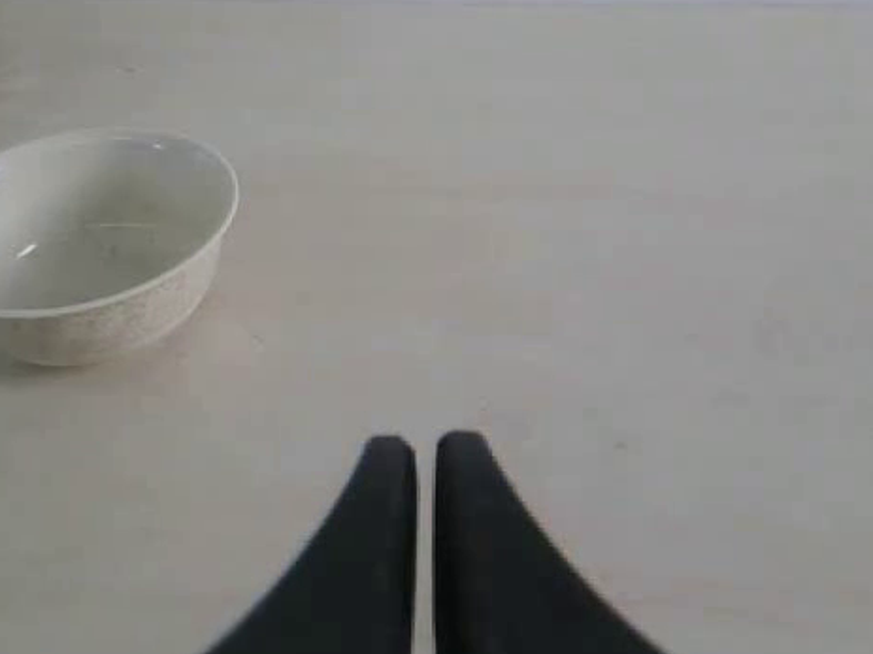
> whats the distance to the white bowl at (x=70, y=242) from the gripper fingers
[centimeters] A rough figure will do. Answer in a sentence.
The separation between the fingertips and the white bowl at (x=70, y=242) measures 36cm.
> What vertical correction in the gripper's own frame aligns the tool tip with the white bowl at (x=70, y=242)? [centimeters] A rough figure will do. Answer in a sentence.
The up/down offset of the white bowl at (x=70, y=242) from the tool axis, in the gripper's own frame, is 8cm down.
